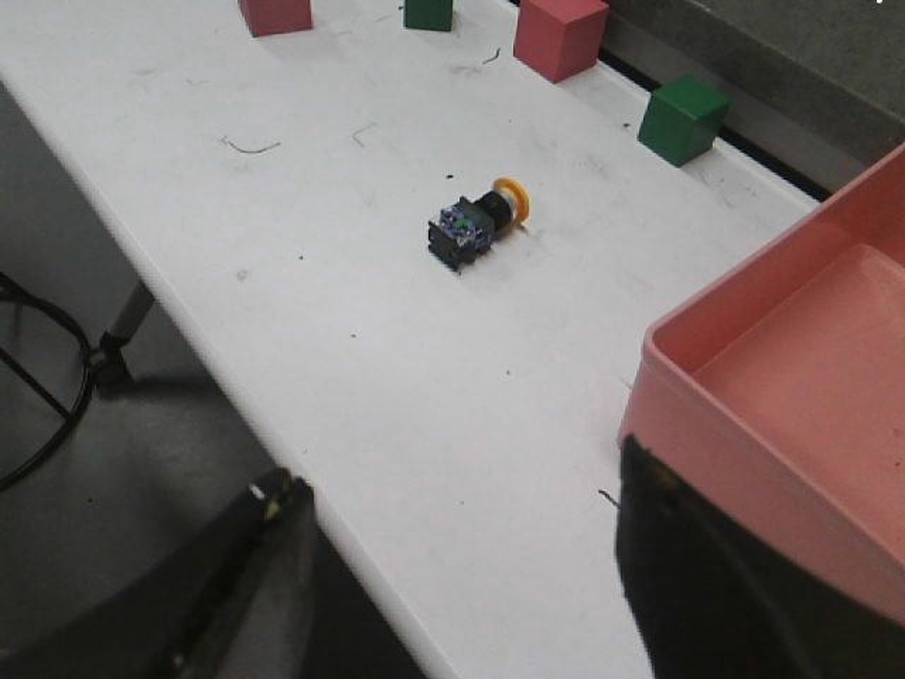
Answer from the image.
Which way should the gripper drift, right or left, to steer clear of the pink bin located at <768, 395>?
left

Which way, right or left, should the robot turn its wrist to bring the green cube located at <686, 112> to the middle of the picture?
right

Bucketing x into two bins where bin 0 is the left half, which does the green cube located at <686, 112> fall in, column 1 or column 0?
column 1

